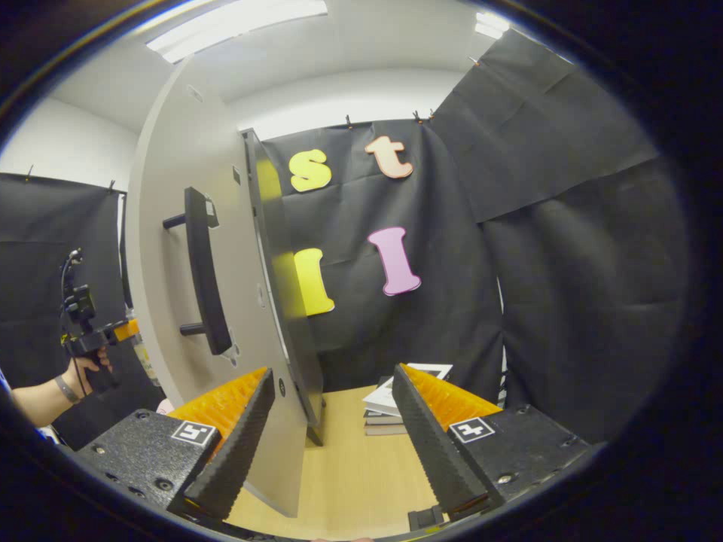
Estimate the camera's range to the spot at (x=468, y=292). About 80.4 cm
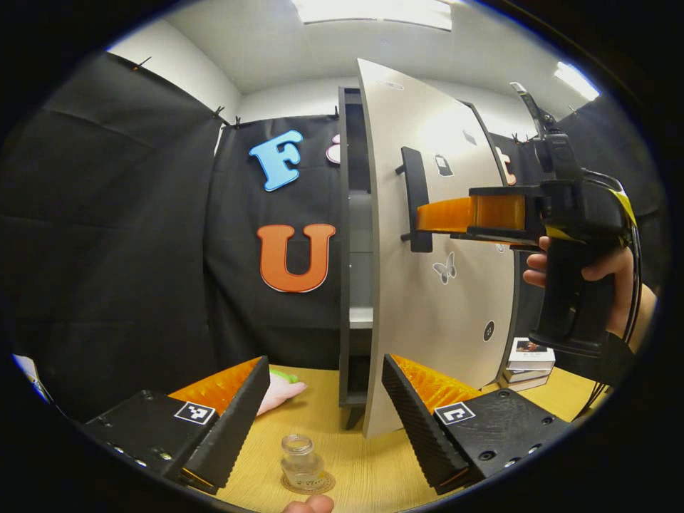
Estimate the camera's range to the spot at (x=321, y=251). About 82.7 cm
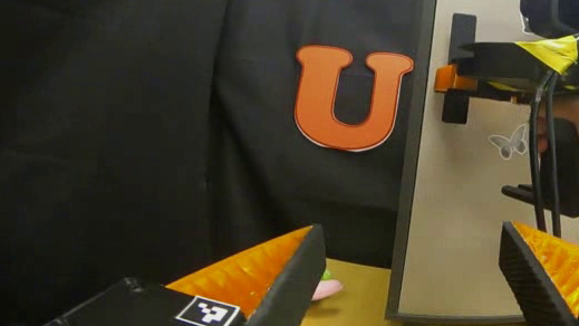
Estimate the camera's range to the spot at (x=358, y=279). About 81.3 cm
